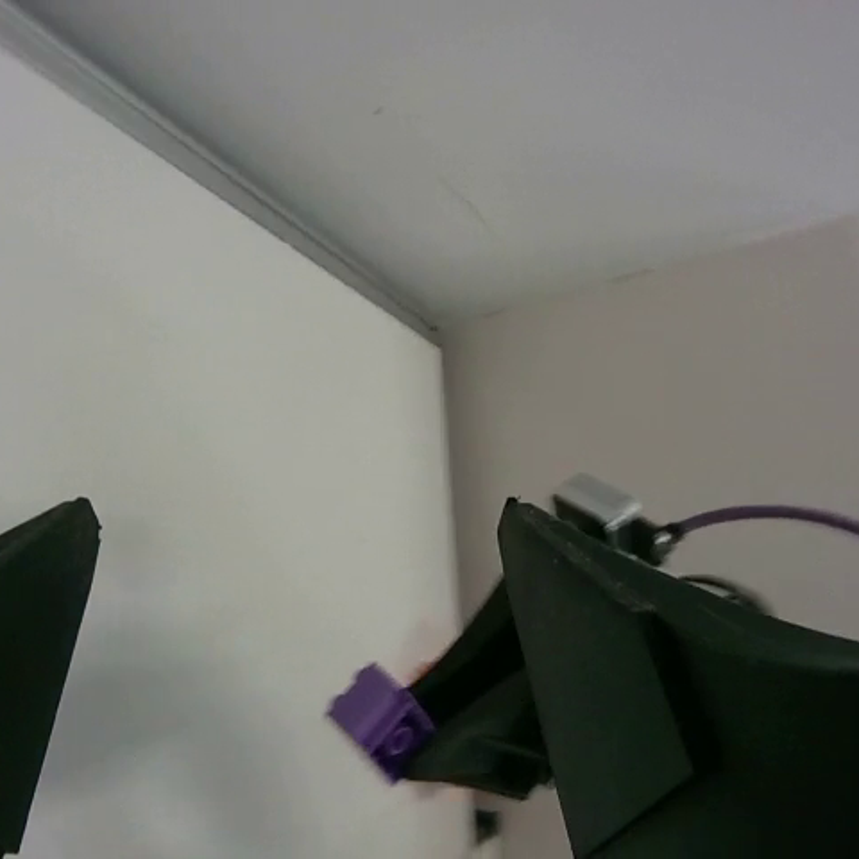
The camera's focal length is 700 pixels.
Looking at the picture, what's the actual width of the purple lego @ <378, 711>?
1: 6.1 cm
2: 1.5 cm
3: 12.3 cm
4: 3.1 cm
4: 3.1 cm
